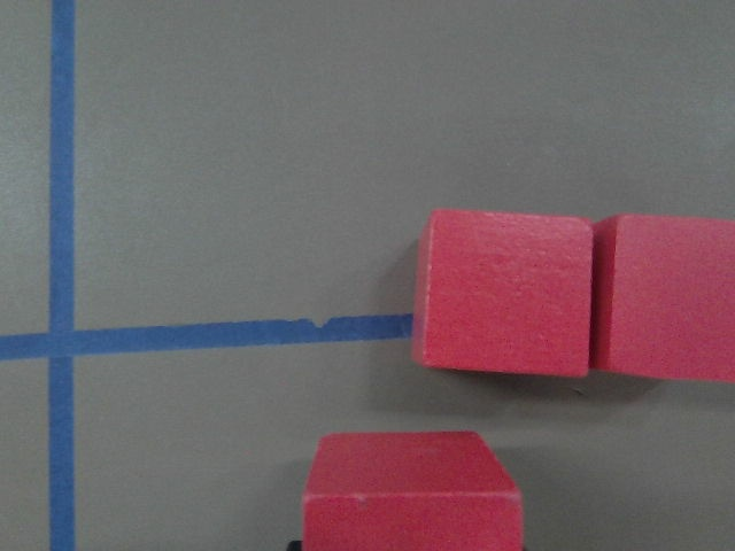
<question>What's the camera's distance to the held block located at 408,488 (inches)?</question>
<answer>5 in</answer>
<question>Let me know whether pixel 13,121 is farther from the camera than 20 in. Yes or no?</question>
<answer>no</answer>
<question>Pixel 666,158 closer than 15 in to the lens? Yes or no?</question>
<answer>yes</answer>
<question>What's the distance to pixel 148,157 from the camera position (inches)?</question>
<answer>9 in</answer>
<question>Give me the range from the camera to pixel 334,119. Answer in inches.</question>
<answer>9 in</answer>
<question>the depth at pixel 94,43 (inches)?</question>
<answer>9 in</answer>
<question>What's the z-distance of pixel 254,414 from the camera (inches)?</question>
<answer>8 in</answer>
<question>Depth reading at pixel 121,390 (inches)?</question>
<answer>8 in</answer>
